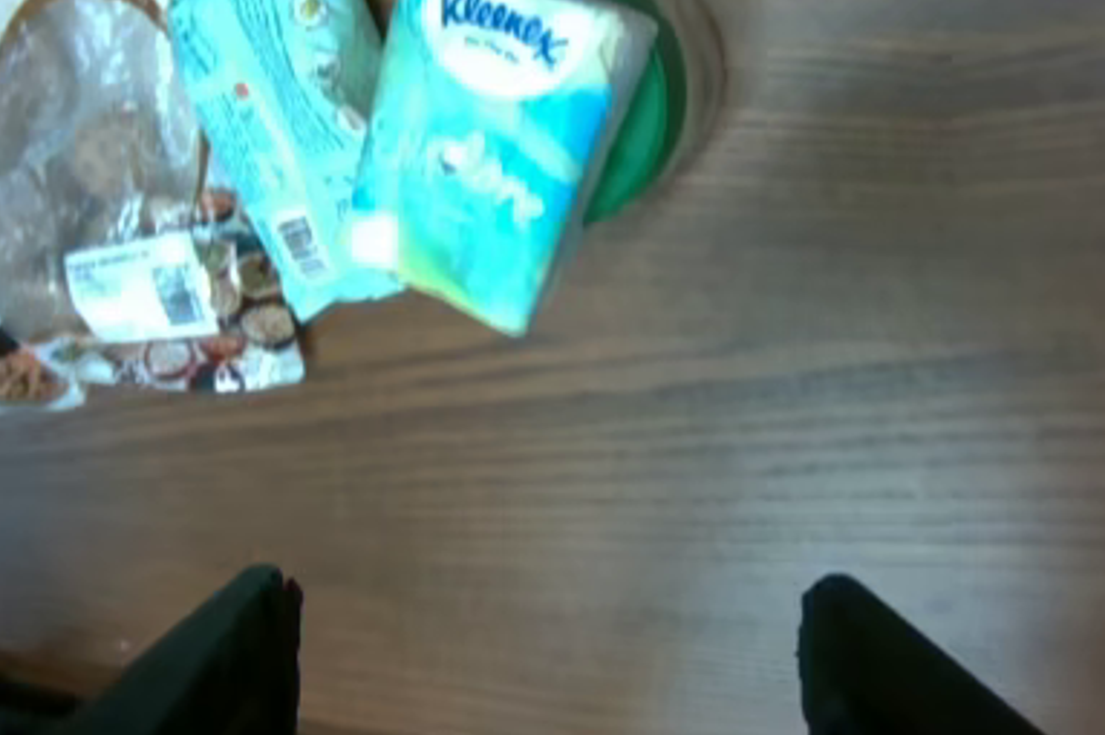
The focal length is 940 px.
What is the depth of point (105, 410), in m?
0.407
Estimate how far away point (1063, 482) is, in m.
0.293
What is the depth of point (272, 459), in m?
0.386
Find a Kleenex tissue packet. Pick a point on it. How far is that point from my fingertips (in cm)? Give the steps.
Where the fingertips would meet: pixel (572, 618), depth ≈ 9.5 cm
Kleenex tissue packet: pixel (514, 53), depth ≈ 19.1 cm
Ahead = object depth - fingertip depth = 19.1 - 9.5 = 9.6 cm
Right of the fingertips ≈ -1.2 cm
Down from the fingertips ≈ -8.0 cm
Straight-line distance = sqrt(ahead^2 + right^2 + down^2) = sqrt(9.6^2 + (-1.2)^2 + (-8.0)^2) = 12.6 cm
